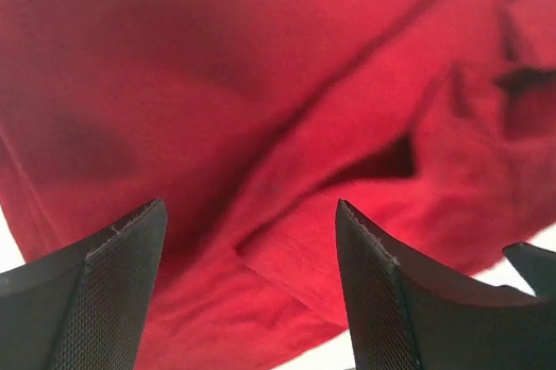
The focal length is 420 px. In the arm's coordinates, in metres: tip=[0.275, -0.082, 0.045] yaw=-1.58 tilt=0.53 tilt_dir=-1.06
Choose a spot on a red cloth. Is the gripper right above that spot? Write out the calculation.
Red cloth: at (251, 63)
Spot straight below the gripper: (214, 157)
Offset right in the image ≈ 0.018 m
Offset up in the image ≈ 0.039 m
Image right, in the arm's axes = (cos(yaw), sin(yaw)) = (cos(-1.58), sin(-1.58)) = (-0.009, -1.000)
Image up, in the arm's axes = (-sin(yaw), cos(yaw)) = (1.000, -0.009)
Move = offset right · image right + offset up · image up = 0.018 · (-0.009, -1.000) + 0.039 · (1.000, -0.009) = (0.039, -0.018) m
Goal = tip + move = (0.275, -0.082) + (0.039, -0.018) = (0.314, -0.100) m
Distance to move = √(0.039² + (-0.018)²) = 0.043 m
Lined up (within 0.02 m)? 0.043 ≥ 0.02, so no
